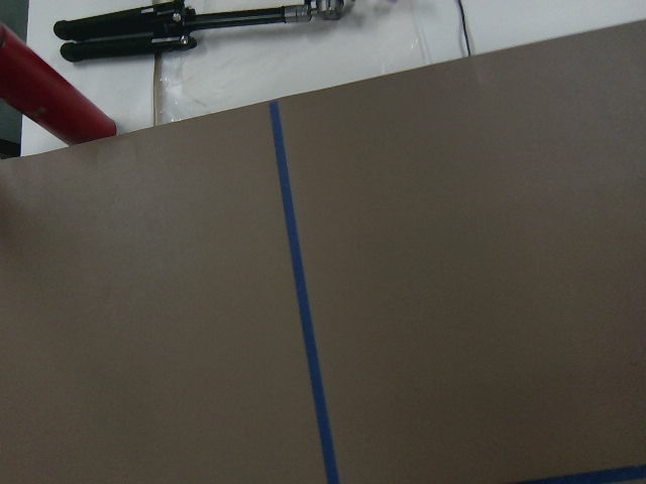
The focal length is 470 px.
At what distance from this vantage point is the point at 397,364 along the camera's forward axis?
1.332 ft

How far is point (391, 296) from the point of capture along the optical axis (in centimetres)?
42.3

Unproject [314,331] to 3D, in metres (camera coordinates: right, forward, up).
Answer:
(-0.008, 0.425, -0.078)

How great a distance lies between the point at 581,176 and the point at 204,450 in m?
0.42

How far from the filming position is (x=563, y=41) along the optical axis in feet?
1.51

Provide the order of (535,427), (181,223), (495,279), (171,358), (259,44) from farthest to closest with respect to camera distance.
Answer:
(259,44), (181,223), (171,358), (495,279), (535,427)

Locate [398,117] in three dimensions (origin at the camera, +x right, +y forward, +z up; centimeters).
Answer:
(7.5, 46.9, 12.7)

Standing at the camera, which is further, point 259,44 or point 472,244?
point 259,44

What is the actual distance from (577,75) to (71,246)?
535 millimetres

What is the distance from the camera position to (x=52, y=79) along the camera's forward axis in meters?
0.51

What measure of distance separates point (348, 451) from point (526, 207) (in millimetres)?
265

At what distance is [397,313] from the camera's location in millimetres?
418

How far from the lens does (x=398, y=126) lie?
1.530 ft

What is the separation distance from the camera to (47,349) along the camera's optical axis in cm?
46.2

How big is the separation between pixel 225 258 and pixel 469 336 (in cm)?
23.7

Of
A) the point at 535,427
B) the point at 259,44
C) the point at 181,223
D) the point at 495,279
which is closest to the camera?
the point at 535,427

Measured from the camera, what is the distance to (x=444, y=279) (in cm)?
41.9

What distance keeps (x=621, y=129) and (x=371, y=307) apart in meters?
0.28

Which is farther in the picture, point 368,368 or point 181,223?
point 181,223

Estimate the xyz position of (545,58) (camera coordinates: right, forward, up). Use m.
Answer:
(0.218, 0.460, 0.183)

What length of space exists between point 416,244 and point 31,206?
16.25 inches

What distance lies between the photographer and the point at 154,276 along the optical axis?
46.5cm

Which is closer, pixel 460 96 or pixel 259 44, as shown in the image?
pixel 460 96
